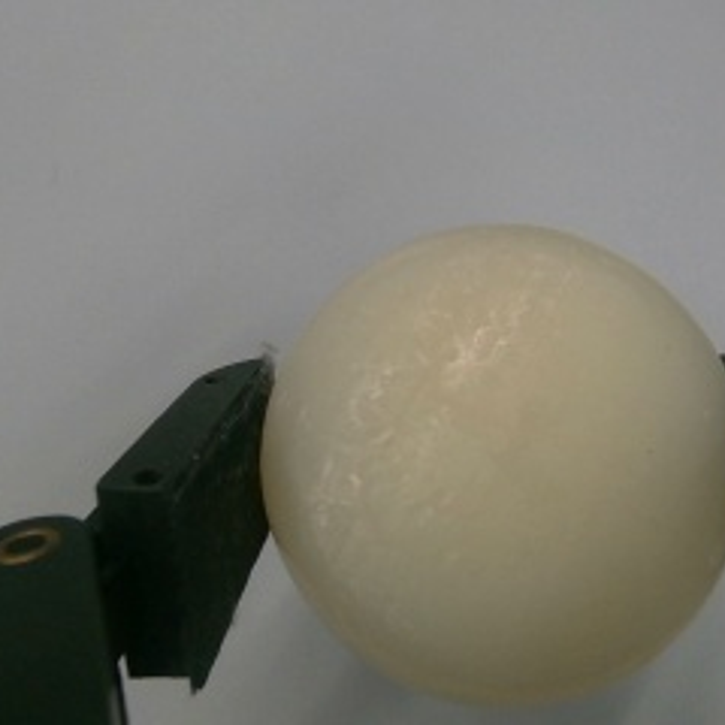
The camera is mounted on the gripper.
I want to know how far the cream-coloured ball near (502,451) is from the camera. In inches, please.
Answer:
2.9 inches
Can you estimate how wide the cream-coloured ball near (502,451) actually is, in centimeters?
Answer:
5.9 centimeters
